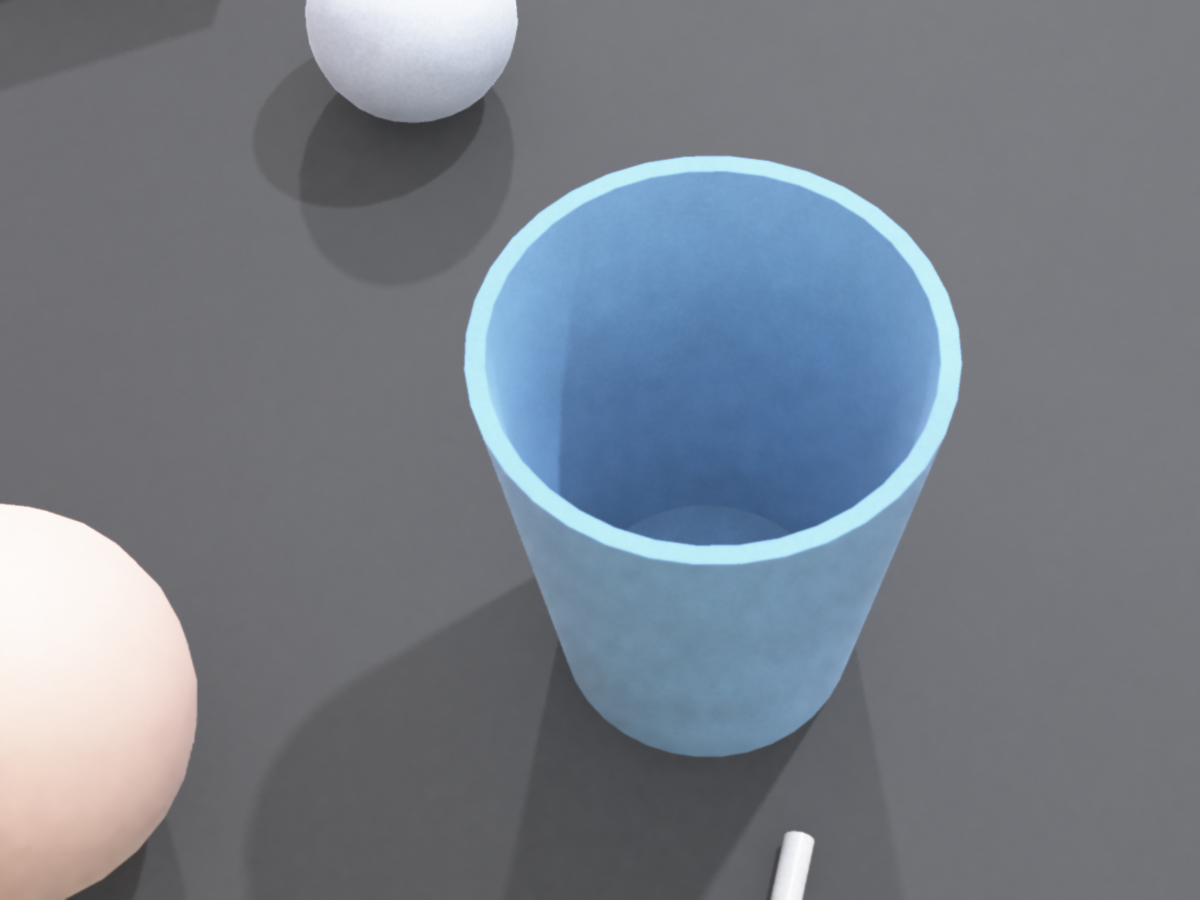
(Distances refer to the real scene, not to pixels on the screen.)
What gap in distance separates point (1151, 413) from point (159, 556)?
0.619ft

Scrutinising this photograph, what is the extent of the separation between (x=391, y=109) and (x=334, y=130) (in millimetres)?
24

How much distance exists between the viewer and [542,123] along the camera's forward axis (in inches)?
19.55

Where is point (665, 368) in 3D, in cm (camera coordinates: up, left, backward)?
(1.4, -1.1, -41.1)

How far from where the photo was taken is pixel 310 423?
458 mm

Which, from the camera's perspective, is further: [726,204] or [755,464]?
[755,464]

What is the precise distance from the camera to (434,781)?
0.42 meters

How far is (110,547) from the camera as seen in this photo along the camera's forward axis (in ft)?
1.27

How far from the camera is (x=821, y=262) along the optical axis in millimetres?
384

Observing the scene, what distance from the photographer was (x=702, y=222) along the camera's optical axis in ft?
1.26

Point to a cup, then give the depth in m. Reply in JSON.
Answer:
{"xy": [711, 428], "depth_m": 0.424}

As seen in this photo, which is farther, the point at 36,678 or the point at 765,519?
the point at 765,519

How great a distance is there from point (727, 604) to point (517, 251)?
0.06 meters

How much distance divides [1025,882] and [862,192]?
0.15m

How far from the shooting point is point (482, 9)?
470mm

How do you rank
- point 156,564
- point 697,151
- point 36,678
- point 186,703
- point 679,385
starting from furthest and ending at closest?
1. point 697,151
2. point 156,564
3. point 679,385
4. point 186,703
5. point 36,678

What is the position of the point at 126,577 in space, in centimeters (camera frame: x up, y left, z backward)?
(-2.0, 7.6, -38.2)

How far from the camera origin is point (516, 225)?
1.583 ft
